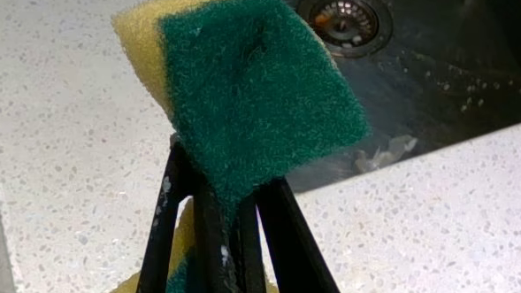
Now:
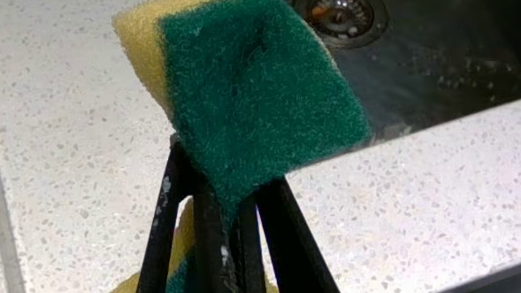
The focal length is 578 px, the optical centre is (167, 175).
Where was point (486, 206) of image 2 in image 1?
[497, 233]
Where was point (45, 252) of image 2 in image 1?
[43, 280]
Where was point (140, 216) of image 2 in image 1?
[140, 241]
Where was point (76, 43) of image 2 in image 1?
[75, 60]
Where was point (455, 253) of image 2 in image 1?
[465, 282]
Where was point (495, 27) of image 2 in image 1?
[502, 36]
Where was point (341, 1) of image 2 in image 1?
[345, 8]
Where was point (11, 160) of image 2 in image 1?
[7, 182]
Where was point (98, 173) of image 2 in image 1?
[97, 195]
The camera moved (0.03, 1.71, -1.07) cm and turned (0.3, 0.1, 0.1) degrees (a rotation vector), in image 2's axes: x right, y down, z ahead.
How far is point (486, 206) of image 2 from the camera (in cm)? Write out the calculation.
Same point in image 1: (497, 233)
Lens distortion: small
With the camera's turn undone = (497, 233) rotated by (-0.3, -0.1, -0.1) degrees = (496, 235)
Parallax in y = 235 − 206 = 29 px
Pixels from centre = 235 − 175 = 60 px
Depth = (focal length × move down − pixels from centre × move ahead) ÷ parallax = (578 × 1.71 − 60 × (-1.07)) ÷ 29 = (988.38 − (-64.2)) ÷ 29 = 1052.58 ÷ 29 = 36.3 cm
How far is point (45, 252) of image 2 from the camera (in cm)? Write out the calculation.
Same point in image 1: (43, 280)
Lens distortion: small
With the camera's turn undone = (43, 280) rotated by (-0.3, -0.1, -0.1) degrees = (42, 283)
Parallax in y = 283 − 252 = 31 px
Pixels from centre = 283 − 175 = 108 px
Depth = (focal length × move down − pixels from centre × move ahead) ÷ parallax = (578 × 1.71 − 108 × (-1.07)) ÷ 31 = (988.38 − (-115.56)) ÷ 31 = 1103.94 ÷ 31 = 35.6 cm
